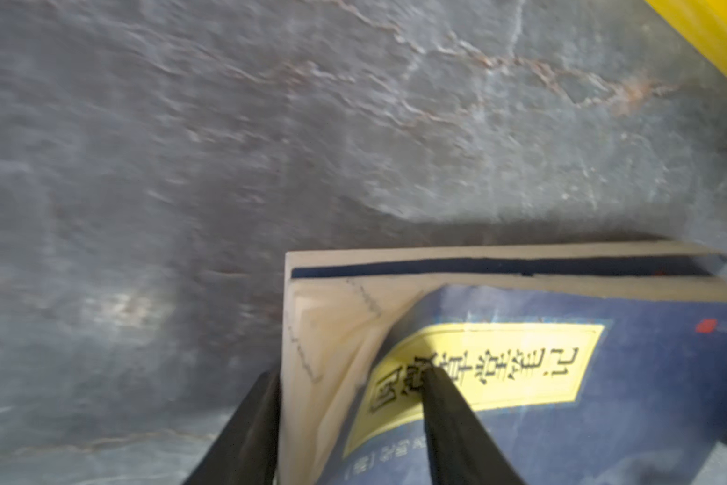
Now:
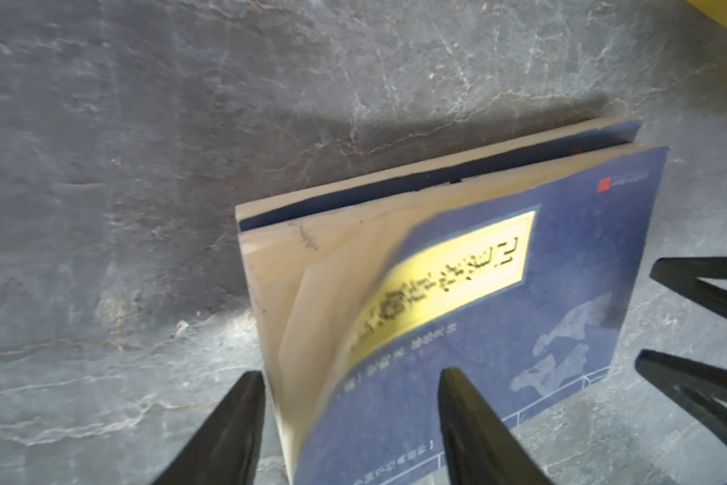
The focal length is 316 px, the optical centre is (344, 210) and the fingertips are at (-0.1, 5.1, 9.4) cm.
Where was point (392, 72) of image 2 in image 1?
[532, 190]
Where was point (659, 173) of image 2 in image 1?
out of view
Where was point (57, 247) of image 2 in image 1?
[188, 335]
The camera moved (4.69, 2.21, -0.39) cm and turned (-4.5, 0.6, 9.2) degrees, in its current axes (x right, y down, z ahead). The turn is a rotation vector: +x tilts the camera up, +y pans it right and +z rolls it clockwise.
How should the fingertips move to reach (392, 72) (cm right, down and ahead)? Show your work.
In image 1: (532, 190)
Lens distortion: small
With the camera's turn undone = (532, 190) rotated by (4.5, -0.6, -9.2) degrees = (522, 135)
Parallax in x = 522 - 392 = 130 px
Pixels from centre = 522 - 344 = 178 px
Depth = (focal length * move right - pixels from centre * move ahead) / parallax = (316 * 4.69 - 178 * (-0.39)) / 130 = (1482.04 - (-69.42)) / 130 = 1551.46 / 130 = 11.9 cm
Right of the camera: about 1.8 cm
Down from the camera: about -4.9 cm
From the fingertips = (right, down, depth) - fingertips = (1.8, -4.9, 11.9) - (-0.1, 5.1, 9.4) = (1.9, -10.0, 2.5) cm
If I closed now, would that point be between the fingertips? no
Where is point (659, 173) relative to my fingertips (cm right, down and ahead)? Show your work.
In image 1: out of view, so can't triangulate
Depth: about 14.3 cm
Right of the camera = (x - centre x) * depth / focal length = (659 - 344) * 14.3 / 316 = 14.3 cm
Down from the camera = (y - centre y) * depth / focal length = (173 - 210) * 14.3 / 316 = -1.7 cm
From the fingertips = (right, down, depth) - fingertips = (14.3, -1.7, 14.3) - (-0.1, 5.1, 9.4) = (14.4, -6.8, 4.9) cm
If I closed now, would that point be between the fingertips? no
